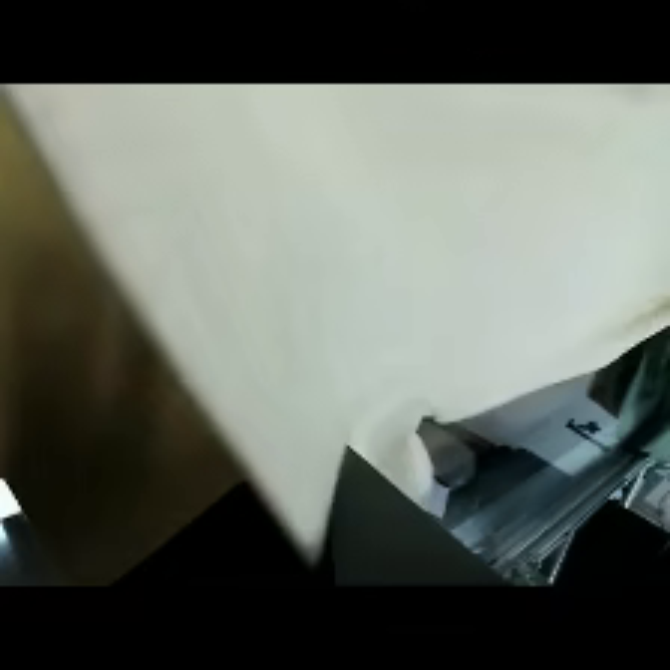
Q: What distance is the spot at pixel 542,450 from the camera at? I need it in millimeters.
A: Its depth is about 592 millimeters.
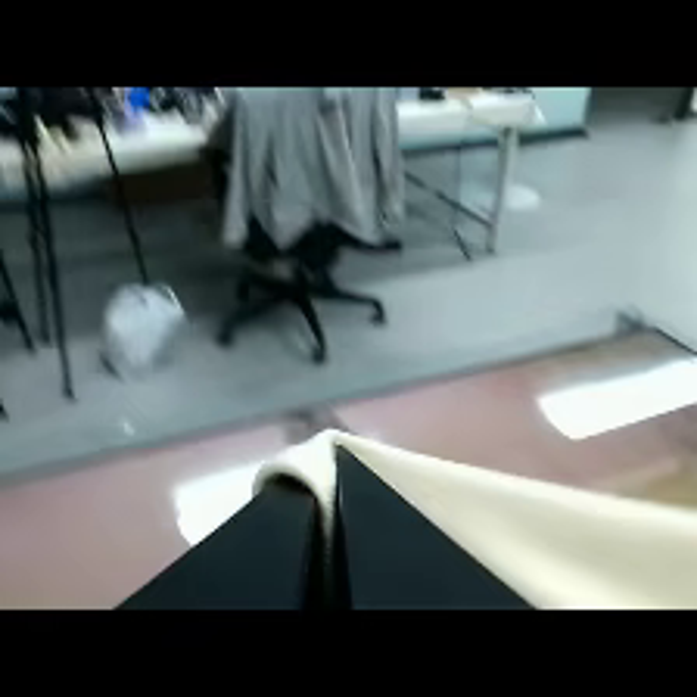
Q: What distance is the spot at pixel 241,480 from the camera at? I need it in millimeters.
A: Its depth is about 1065 millimeters.
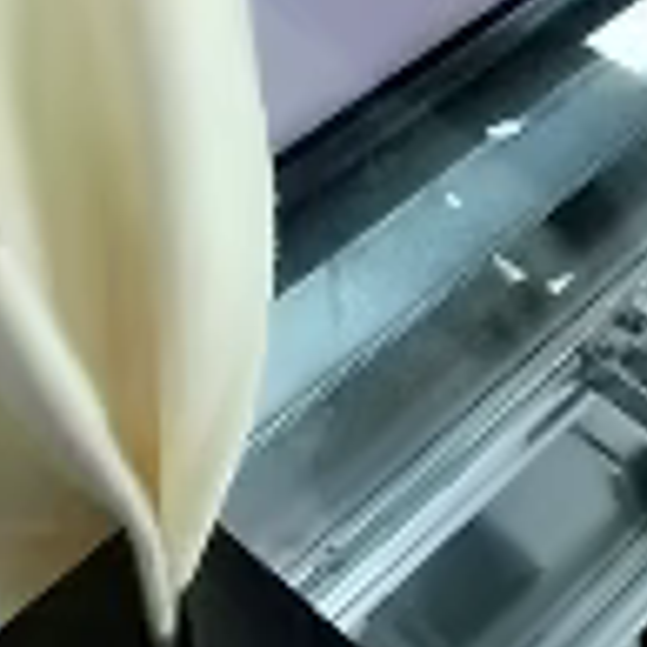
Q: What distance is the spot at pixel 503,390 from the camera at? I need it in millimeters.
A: Its depth is about 574 millimeters.
